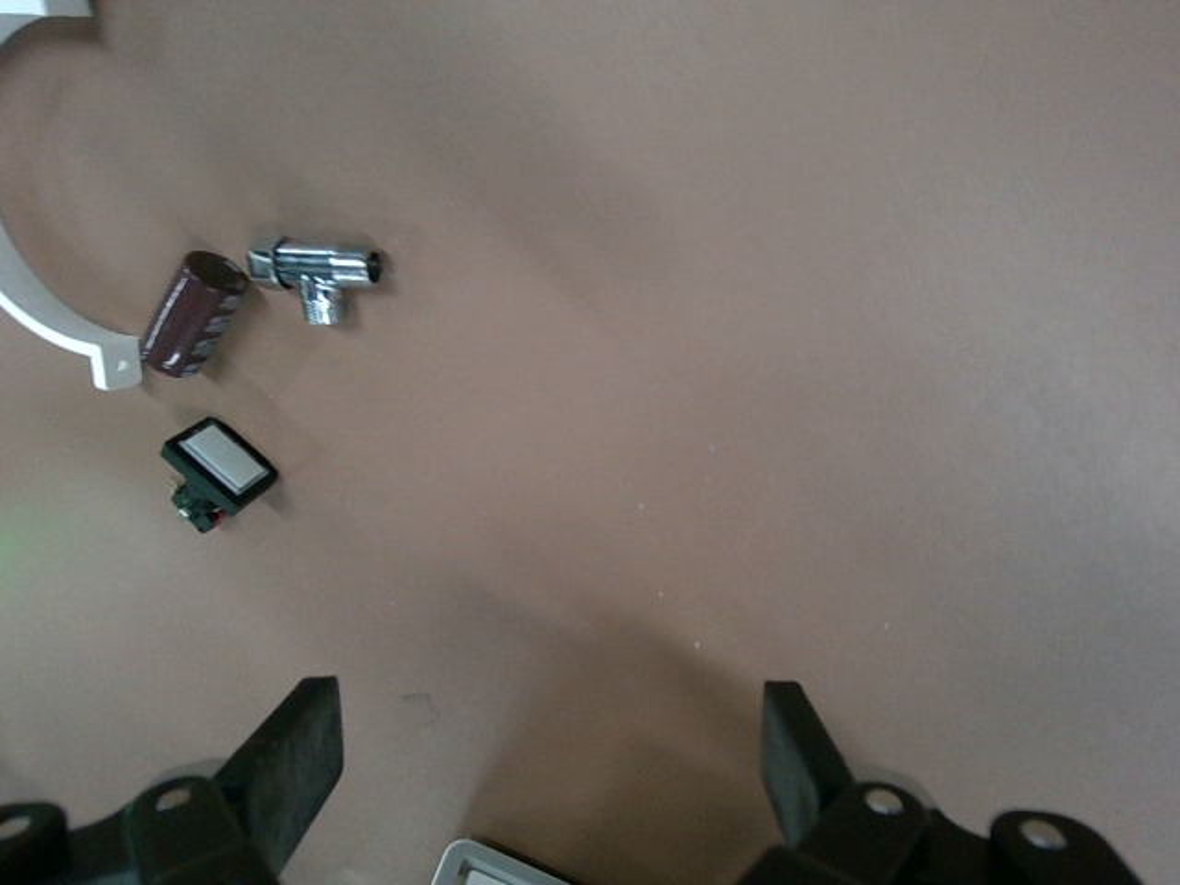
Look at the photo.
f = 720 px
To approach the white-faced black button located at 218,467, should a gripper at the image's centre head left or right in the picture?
left
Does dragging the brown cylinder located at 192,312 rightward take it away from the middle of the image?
no
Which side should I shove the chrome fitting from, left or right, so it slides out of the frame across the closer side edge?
right
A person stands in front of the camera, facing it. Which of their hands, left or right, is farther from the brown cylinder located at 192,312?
left
